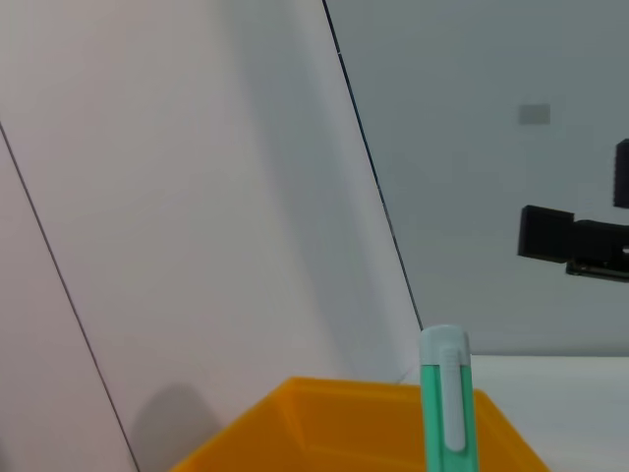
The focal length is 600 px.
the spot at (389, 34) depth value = 656 mm
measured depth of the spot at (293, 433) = 495 mm
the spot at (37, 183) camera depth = 450 mm
